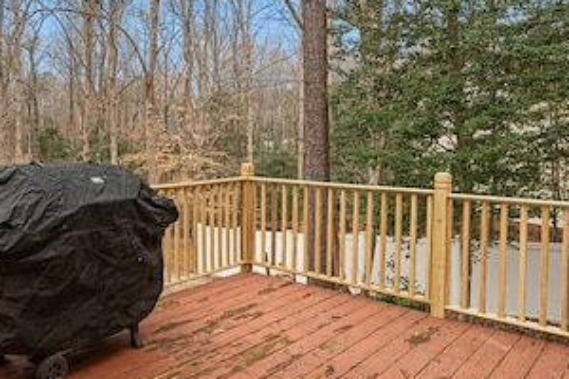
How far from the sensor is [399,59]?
6501 mm

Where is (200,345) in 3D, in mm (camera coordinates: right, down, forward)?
(-527, 933, 3225)

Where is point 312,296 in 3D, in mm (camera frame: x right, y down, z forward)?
(167, 828, 4381)

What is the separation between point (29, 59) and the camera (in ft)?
49.8

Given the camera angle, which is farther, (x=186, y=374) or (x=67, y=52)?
(x=67, y=52)

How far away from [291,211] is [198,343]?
6.29 feet

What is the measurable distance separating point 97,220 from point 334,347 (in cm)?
164

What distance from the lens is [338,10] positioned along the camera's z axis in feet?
22.7

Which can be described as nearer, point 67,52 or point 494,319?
point 494,319

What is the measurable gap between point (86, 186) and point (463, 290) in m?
2.78

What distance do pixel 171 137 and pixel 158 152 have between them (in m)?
0.96

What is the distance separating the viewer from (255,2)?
50.7ft

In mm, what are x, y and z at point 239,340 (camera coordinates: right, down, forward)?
(-302, 921, 3361)

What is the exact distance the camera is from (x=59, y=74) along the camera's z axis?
17094mm

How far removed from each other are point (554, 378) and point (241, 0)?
14.2 metres

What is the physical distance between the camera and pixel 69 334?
8.24ft

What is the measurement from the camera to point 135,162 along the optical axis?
14.2 metres

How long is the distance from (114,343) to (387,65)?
471 centimetres

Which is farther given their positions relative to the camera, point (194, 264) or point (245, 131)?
point (245, 131)

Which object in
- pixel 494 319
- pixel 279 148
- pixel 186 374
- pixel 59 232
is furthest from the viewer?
pixel 279 148

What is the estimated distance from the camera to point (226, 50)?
16.8m

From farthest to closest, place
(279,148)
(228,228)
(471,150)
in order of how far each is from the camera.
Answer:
(279,148) > (471,150) > (228,228)

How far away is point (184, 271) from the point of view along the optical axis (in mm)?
4442
